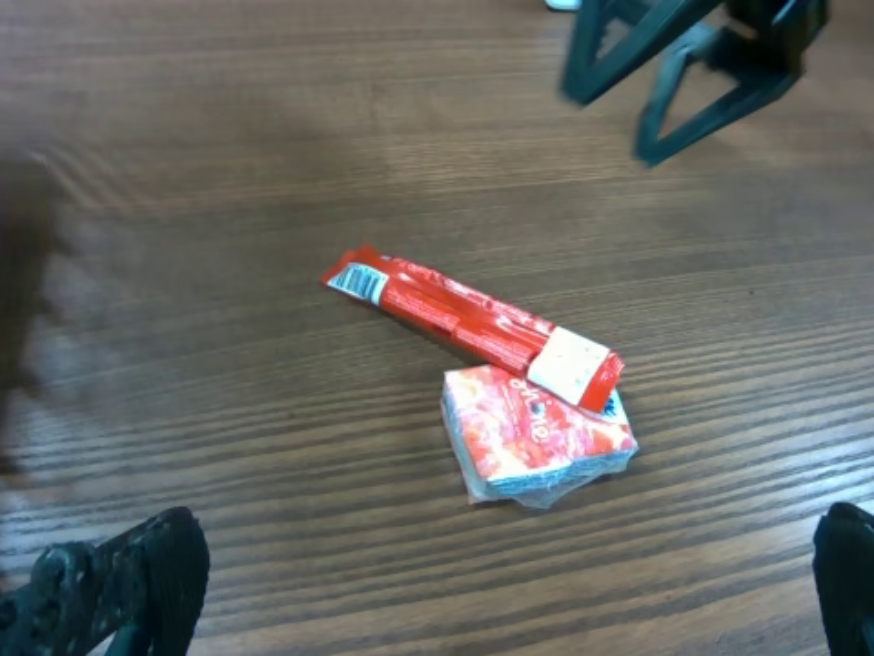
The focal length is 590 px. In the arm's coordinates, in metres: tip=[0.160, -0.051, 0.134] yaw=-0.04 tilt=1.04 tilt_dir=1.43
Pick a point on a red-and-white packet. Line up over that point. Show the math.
Red-and-white packet: at (541, 352)
Spot straight below the gripper: (443, 636)
Gap right in the image: about 0.032 m
Gap up in the image: about 0.105 m
Image right, in the arm's axes = (cos(yaw), sin(yaw)) = (cos(-0.04), sin(-0.04)) = (0.999, -0.040)
Image up, in the arm's axes = (-sin(yaw), cos(yaw)) = (0.040, 0.999)
Move = gap right * image right + gap up * image up = 0.032 * (0.999, -0.040) + 0.105 * (0.040, 0.999) = (0.036, 0.104) m
New position = tip + move = (0.160, -0.051) + (0.036, 0.104) = (0.196, 0.053) m
Length of the move = sqrt(0.036^2 + 0.104^2) = 0.110 m
Lined up before the move (within 0.02 m)? 0.110 >= 0.02, so no
